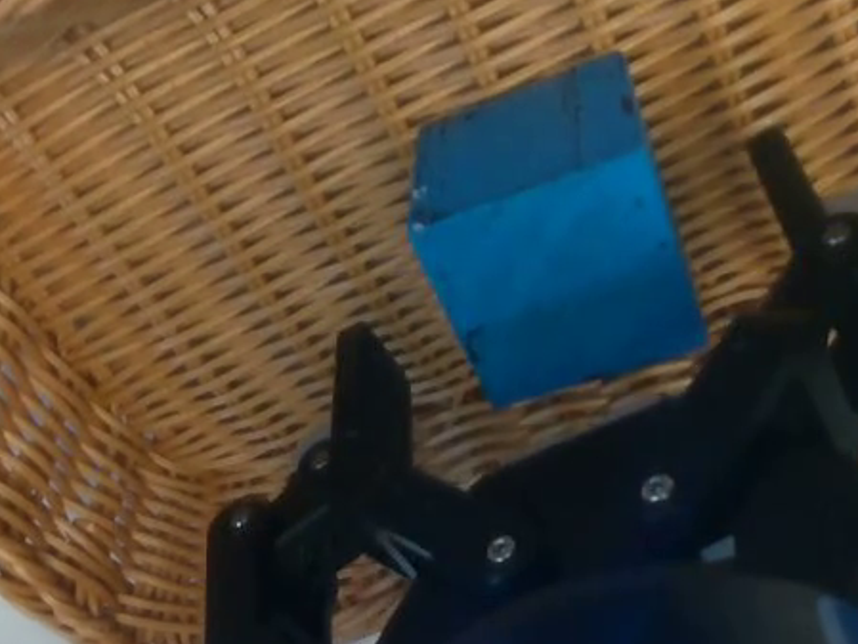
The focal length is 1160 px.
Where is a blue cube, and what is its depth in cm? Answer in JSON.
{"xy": [558, 236], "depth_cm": 23.0}
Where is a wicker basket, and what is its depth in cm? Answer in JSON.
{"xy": [39, 281], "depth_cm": 30.1}
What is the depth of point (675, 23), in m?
0.26
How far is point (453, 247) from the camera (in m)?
0.23
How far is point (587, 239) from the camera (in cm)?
23.0
